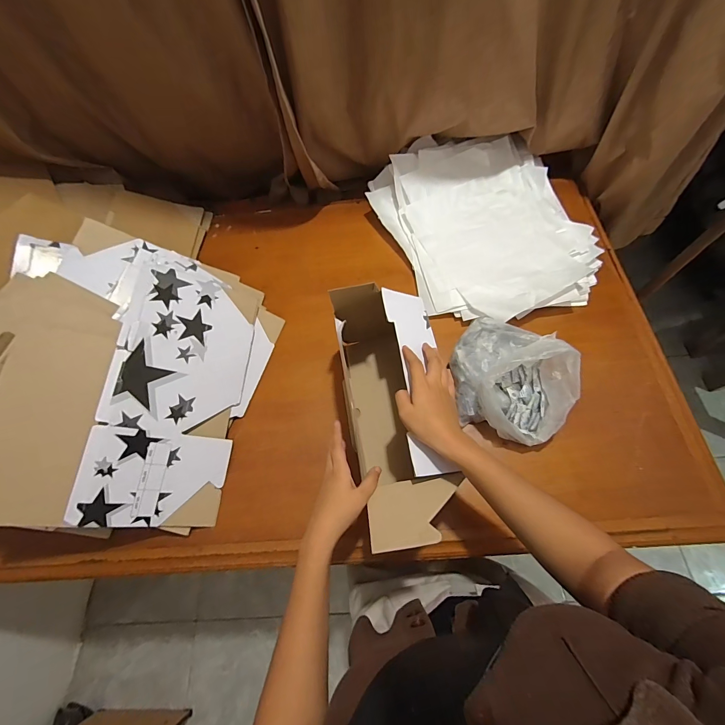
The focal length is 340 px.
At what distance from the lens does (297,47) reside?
569 mm

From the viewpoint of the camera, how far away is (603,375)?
60.7 cm

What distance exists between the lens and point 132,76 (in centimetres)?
62.3

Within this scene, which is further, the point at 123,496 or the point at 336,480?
the point at 123,496

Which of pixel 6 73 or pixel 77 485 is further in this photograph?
pixel 6 73

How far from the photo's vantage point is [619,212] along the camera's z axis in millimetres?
761

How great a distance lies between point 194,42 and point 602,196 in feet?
2.818

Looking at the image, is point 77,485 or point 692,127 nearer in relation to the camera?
point 77,485

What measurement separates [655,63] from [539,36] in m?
0.190

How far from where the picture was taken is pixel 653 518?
508 mm

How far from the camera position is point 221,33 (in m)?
0.561

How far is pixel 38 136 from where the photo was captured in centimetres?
68.6

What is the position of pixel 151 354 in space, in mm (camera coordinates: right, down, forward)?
(-341, -13, 555)

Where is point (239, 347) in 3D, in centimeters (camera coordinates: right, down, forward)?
(-23.2, -2.9, 64.5)

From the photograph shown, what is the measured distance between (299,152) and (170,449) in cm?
60.3

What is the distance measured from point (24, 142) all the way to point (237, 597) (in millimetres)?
1306

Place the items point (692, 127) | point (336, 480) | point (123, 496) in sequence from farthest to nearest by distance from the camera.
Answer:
point (692, 127)
point (123, 496)
point (336, 480)

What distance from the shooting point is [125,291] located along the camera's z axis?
1.995ft

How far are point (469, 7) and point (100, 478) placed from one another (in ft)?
2.871

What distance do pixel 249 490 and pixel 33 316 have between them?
42.8 centimetres

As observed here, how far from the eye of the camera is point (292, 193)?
2.889ft

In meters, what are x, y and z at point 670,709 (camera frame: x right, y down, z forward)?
(0.150, 0.170, 0.168)

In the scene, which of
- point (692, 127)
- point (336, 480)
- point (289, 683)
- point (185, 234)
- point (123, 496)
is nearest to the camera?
point (289, 683)
